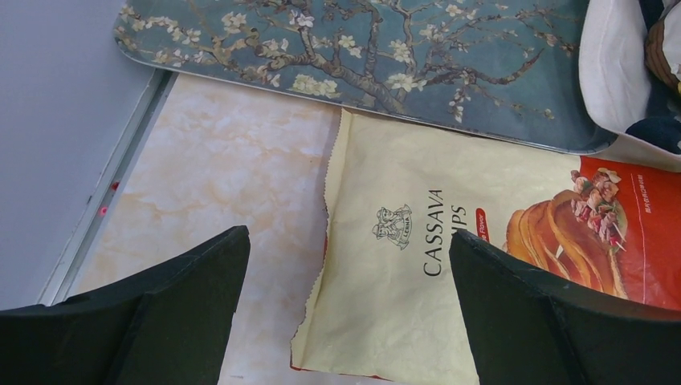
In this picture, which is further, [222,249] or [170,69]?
[170,69]

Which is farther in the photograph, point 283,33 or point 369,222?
point 283,33

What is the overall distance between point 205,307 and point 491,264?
88 mm

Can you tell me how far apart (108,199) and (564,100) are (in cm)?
39.6

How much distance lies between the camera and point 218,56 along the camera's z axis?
31.3cm

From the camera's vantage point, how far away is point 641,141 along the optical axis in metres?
0.24

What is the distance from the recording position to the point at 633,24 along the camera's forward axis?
308 millimetres

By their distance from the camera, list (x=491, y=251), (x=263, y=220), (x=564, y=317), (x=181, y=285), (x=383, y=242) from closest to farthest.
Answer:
(x=564, y=317), (x=181, y=285), (x=491, y=251), (x=383, y=242), (x=263, y=220)

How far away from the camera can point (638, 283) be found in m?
0.24

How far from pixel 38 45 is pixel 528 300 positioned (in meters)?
0.33

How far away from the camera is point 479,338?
11.5 centimetres

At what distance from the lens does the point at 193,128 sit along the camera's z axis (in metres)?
0.29

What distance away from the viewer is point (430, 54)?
12.60 inches

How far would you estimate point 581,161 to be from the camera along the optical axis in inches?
10.67

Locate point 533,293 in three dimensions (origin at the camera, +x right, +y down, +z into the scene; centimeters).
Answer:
(4.5, 2.4, 8.2)

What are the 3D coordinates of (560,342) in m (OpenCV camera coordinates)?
(0.045, 0.031, 0.071)

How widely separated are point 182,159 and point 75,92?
0.10 m

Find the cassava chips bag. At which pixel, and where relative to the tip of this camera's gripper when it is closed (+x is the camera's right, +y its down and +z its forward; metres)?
(401, 281), offset (0.036, 0.037, 0.072)
